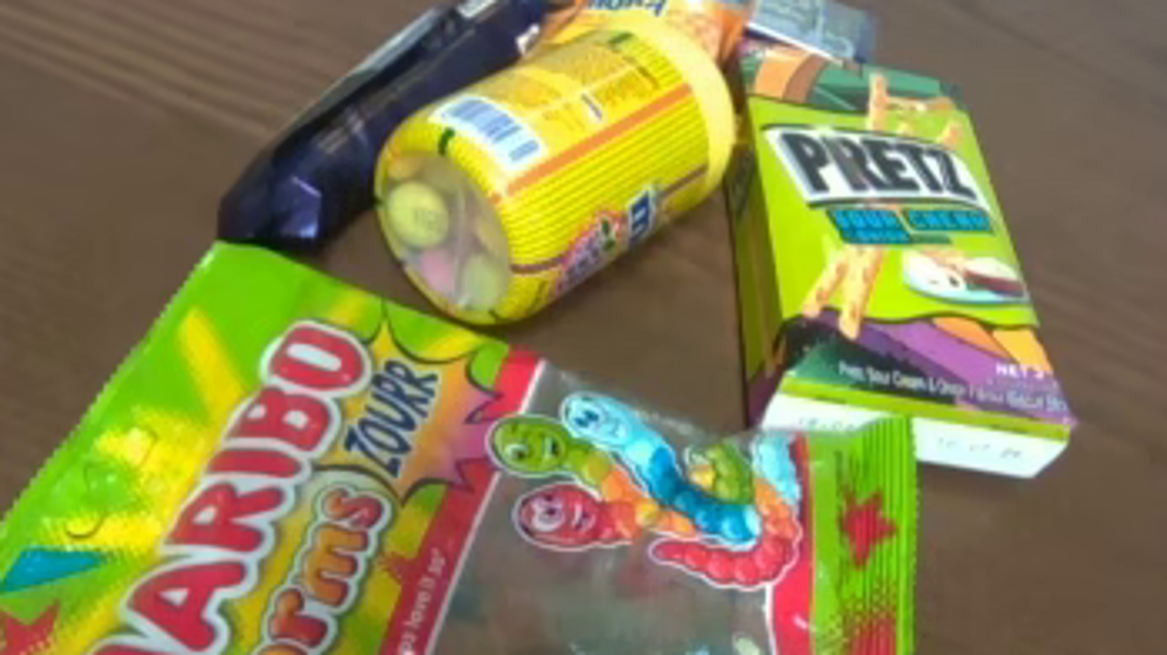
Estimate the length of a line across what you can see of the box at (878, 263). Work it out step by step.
Physical size: about 7.7 cm
Edge pixels: (739, 277), (1012, 250)
Size in pixels = sqrt((1012 - 739)^2 + (277 - 250)^2) = 274 px
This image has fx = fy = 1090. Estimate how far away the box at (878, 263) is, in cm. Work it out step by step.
Distance from the camera = focal length * physical size / size in pixels = 1090 * 7.7 / 274 = 30.6 cm
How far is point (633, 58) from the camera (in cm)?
28.4
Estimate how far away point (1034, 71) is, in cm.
43.6
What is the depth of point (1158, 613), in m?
0.274
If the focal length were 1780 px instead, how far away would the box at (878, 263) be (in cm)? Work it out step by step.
Distance from the camera = focal length * physical size / size in pixels = 1780 * 7.7 / 274 = 50.0 cm
